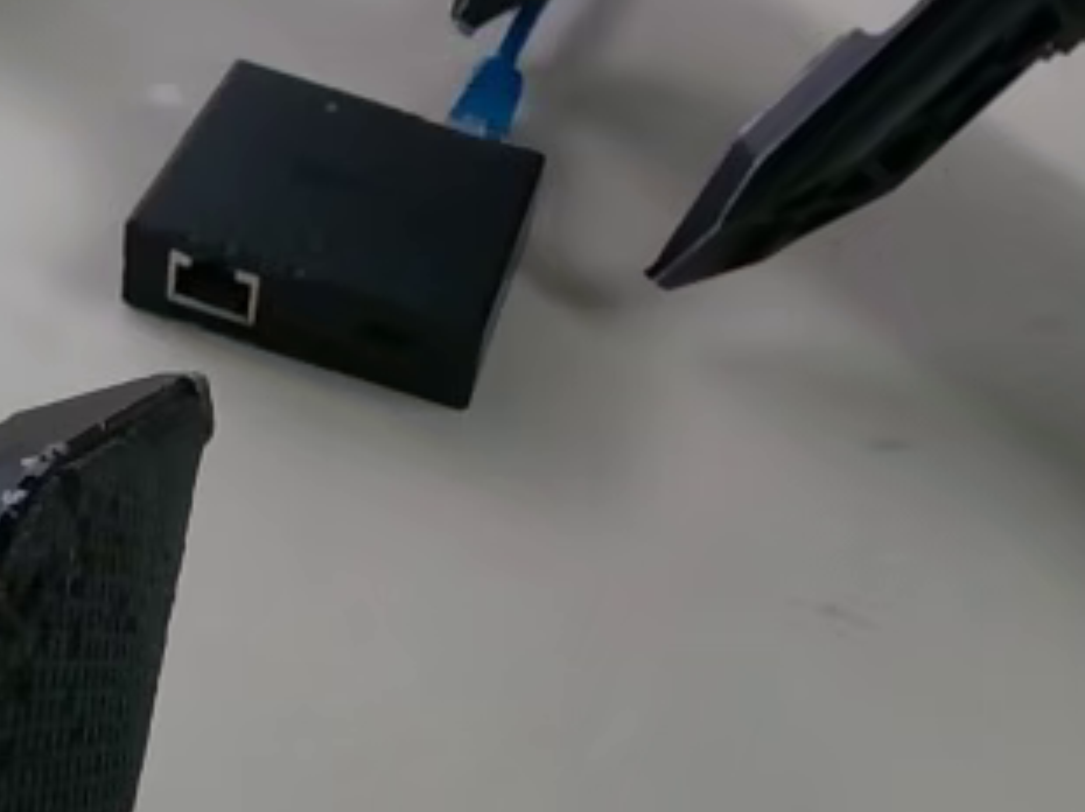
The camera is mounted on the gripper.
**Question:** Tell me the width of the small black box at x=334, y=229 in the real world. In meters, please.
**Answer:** 0.054 m, roughly.

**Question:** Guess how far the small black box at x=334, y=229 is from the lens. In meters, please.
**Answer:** It's roughly 0.207 m from the lens.

